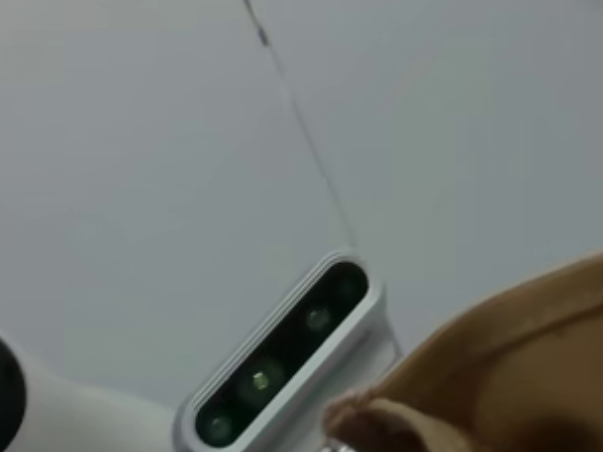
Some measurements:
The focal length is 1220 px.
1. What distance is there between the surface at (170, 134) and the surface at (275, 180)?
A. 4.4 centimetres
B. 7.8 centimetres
B.
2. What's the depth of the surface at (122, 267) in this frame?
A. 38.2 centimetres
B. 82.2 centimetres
B.
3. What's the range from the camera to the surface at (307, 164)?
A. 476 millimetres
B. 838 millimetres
B.
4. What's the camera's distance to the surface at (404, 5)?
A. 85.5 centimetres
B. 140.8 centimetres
A.
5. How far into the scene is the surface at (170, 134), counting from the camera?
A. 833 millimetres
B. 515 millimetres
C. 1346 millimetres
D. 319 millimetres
A.
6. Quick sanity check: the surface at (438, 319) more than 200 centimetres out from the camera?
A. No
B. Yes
A.
